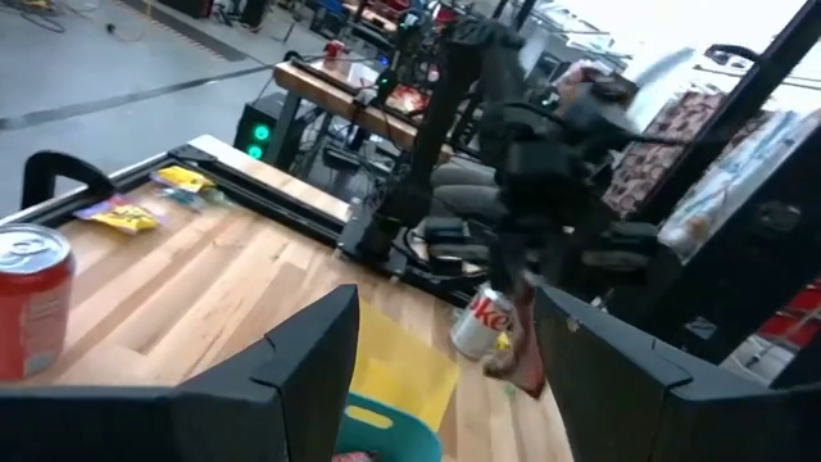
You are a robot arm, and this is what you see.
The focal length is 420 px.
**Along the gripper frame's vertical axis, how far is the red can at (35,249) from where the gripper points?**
down: 2.4 inches

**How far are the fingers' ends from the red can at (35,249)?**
14.1 inches

